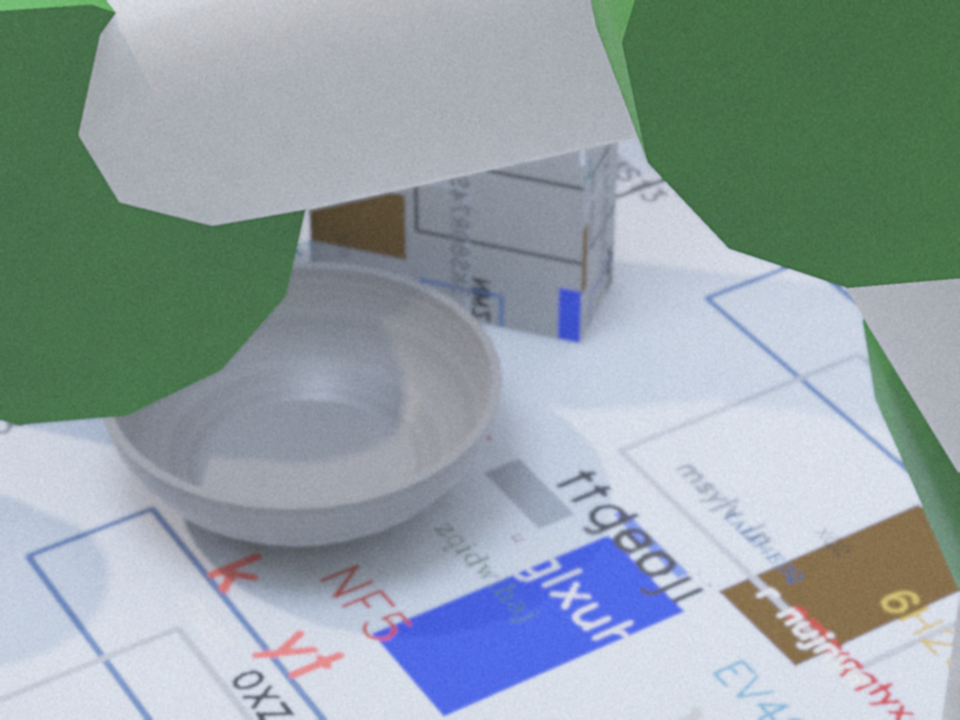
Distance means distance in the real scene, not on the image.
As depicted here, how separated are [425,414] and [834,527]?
0.126 m

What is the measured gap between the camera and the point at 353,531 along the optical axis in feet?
2.502

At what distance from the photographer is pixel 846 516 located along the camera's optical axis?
31.57 inches

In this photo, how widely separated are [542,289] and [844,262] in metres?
0.456

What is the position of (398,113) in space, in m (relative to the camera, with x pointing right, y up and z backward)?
(-0.013, 0.040, -0.451)

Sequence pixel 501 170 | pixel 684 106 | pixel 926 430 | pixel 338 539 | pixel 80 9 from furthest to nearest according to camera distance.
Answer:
1. pixel 501 170
2. pixel 338 539
3. pixel 926 430
4. pixel 80 9
5. pixel 684 106

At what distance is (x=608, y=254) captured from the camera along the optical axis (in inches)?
34.64

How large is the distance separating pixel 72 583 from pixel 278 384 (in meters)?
0.099

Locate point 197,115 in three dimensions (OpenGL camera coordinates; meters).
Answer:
(-0.048, 0.042, -0.471)

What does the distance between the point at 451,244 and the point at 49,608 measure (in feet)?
0.587

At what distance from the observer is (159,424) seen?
2.673ft

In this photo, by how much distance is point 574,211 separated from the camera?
838 mm

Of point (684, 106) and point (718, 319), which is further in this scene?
point (718, 319)

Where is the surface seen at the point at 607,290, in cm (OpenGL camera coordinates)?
(4.1, 2.2, -88.9)

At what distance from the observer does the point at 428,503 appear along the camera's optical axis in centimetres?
77.4

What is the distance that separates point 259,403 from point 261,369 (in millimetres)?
11

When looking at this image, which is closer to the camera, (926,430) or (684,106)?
(684,106)

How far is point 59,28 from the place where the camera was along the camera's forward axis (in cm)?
47.4

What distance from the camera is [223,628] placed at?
30.07 inches

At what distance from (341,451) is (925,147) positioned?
1.446 ft

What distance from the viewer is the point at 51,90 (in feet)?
1.578

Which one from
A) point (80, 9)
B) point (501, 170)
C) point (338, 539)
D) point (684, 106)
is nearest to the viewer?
point (684, 106)

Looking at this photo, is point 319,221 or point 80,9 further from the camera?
point 319,221
